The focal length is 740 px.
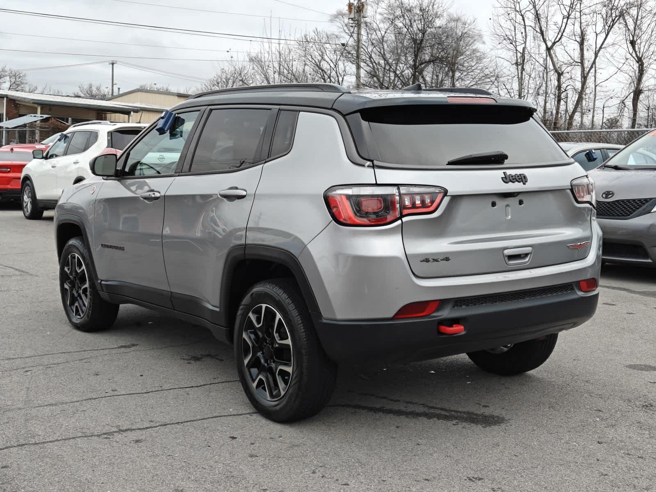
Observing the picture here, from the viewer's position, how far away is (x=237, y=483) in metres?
3.29

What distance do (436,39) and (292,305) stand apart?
36.9 meters

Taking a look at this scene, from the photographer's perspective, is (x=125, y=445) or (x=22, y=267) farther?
(x=22, y=267)

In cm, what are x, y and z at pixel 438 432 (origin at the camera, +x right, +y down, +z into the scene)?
(58, 98, 390)

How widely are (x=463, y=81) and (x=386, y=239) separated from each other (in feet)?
120

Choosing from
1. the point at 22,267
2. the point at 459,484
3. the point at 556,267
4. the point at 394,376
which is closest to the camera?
the point at 459,484

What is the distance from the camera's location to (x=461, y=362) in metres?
5.25

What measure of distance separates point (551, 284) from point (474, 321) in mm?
555

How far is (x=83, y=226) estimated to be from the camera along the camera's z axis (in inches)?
230

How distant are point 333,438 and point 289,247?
3.31ft

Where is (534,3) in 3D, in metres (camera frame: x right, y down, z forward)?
(9.08, -10.66, 32.59)

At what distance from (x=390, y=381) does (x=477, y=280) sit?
54.5 inches

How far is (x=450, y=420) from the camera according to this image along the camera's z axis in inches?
161

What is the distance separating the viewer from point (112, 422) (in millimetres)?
4023

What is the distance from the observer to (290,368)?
3.90m

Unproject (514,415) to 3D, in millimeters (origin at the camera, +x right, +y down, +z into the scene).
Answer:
(1047, 951, 4164)

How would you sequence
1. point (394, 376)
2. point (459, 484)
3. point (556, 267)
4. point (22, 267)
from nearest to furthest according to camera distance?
point (459, 484)
point (556, 267)
point (394, 376)
point (22, 267)

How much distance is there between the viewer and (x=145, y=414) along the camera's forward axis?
13.6ft

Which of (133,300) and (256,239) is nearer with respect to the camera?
(256,239)

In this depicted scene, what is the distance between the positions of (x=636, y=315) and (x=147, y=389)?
454 centimetres

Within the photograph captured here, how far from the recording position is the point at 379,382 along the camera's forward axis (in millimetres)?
4762

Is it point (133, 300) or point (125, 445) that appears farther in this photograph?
point (133, 300)

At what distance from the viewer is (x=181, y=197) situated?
467 centimetres
